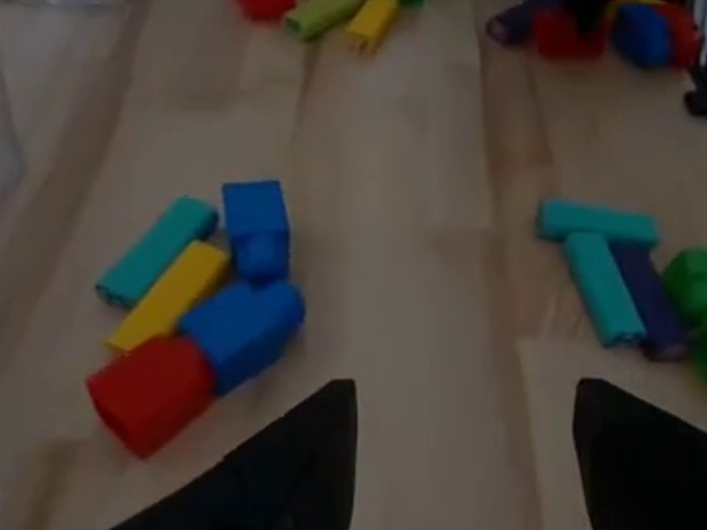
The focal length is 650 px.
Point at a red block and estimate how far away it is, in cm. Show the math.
Location: (153, 388)
Opposite edges: (129, 354), (181, 429)
Apparent size = √((181 − 129)² + (429 − 354)²) = 91 px
True size ≈ 4.0 cm
Distance from the camera = focal length × true size / apparent size = 650 × 4.0 / 91 = 28.6 cm
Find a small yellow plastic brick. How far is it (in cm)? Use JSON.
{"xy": [374, 20], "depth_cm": 51.6}
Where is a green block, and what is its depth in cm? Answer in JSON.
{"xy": [320, 12], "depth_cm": 51.3}
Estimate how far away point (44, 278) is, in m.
0.335
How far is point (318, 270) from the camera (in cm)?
36.9
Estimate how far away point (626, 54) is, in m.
0.576
